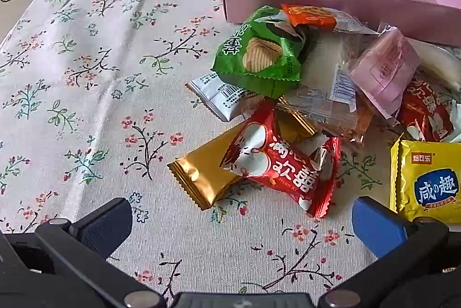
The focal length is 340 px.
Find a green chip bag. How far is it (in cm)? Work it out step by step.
Pixel: (258, 55)
Edge pixels: (237, 29), (294, 88)
Apparent size = sqrt((294 - 237)^2 + (88 - 29)^2) = 82 px
Actual size: about 5.6 cm
Distance = focal length * actual size / apparent size = 340 * 5.6 / 82 = 23.2 cm
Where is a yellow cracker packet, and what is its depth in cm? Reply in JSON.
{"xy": [443, 183], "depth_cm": 18.9}
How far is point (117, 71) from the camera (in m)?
0.29
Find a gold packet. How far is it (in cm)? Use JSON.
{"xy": [204, 171], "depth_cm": 22.0}
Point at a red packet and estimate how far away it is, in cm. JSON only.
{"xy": [283, 164], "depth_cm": 20.1}
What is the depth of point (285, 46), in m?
0.22
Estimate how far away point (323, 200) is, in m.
0.20
